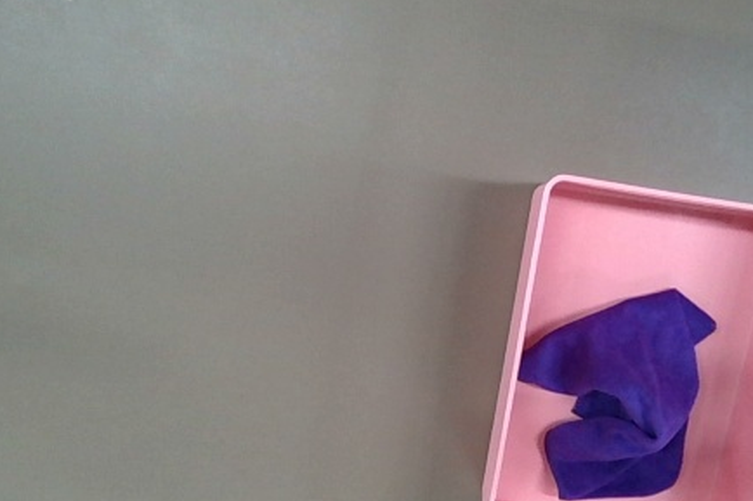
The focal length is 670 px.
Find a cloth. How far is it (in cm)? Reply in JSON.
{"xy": [625, 357], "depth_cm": 57.5}
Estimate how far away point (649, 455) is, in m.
0.610
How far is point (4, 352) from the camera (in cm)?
60.5
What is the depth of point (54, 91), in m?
0.560
